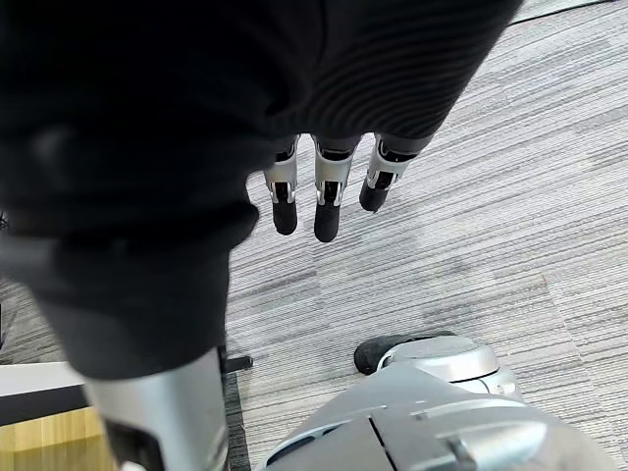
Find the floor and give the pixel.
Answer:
(491, 196)

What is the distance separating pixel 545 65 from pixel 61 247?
30.37 inches

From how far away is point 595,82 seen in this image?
0.504 metres

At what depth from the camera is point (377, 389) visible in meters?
0.180

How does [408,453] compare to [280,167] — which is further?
[280,167]

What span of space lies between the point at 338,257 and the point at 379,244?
0.279 feet

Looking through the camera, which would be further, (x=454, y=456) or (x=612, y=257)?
(x=612, y=257)

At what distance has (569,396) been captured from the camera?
43.2 centimetres

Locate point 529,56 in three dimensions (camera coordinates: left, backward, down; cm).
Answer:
(-42.9, -55.2, -36.2)

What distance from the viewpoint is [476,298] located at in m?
0.502

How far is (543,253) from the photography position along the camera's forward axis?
18.96 inches

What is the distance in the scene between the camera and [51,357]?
0.772 m

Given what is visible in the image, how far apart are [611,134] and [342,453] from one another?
676 mm

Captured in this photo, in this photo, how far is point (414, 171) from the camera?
583 mm

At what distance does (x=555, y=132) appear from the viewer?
1.674 feet

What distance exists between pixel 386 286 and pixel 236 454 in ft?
1.452

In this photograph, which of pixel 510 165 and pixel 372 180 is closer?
pixel 372 180

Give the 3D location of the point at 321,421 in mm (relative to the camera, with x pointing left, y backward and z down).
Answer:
(-9, -147, 87)
